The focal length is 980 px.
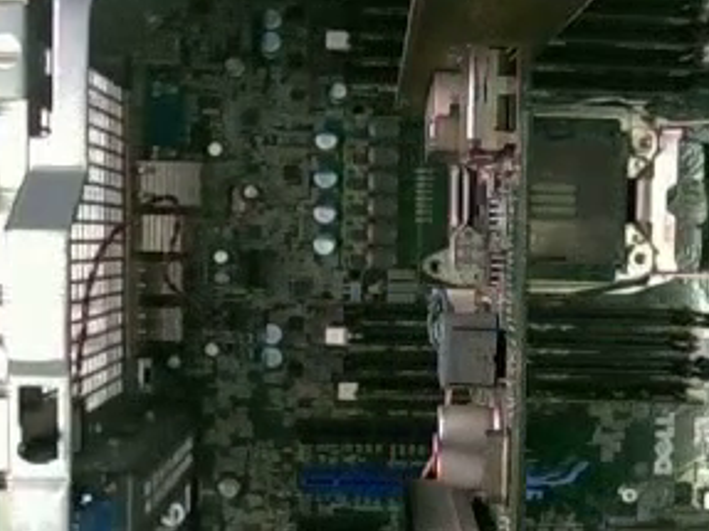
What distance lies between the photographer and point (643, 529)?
39.1cm

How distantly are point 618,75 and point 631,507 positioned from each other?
0.580ft

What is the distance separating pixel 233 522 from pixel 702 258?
0.722 ft

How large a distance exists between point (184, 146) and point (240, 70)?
0.04 m

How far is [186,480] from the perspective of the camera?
37.8 cm

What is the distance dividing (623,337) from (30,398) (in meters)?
0.24

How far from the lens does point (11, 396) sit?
0.25 m

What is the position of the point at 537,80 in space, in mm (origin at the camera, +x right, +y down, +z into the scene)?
(74, -74, 390)

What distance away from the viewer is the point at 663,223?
1.246ft

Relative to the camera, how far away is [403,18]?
1.279 ft

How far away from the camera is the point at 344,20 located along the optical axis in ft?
1.27

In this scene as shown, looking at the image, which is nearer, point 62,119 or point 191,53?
point 62,119

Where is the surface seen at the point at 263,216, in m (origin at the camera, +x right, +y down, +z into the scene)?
(-0.036, -0.019, 0.396)

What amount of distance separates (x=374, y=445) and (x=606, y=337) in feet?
0.34

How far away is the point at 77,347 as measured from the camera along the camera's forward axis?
28.8 centimetres

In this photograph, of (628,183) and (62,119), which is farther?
(628,183)

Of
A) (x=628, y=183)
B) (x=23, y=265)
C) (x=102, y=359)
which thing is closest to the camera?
(x=23, y=265)

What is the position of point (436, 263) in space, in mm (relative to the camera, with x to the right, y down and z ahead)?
(33, -1, 389)

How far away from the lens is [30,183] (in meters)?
0.26

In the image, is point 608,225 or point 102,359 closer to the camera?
point 102,359

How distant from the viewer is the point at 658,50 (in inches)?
15.19

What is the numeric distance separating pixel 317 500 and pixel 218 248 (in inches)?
4.35

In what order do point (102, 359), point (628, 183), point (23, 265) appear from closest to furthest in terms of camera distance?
point (23, 265) < point (102, 359) < point (628, 183)
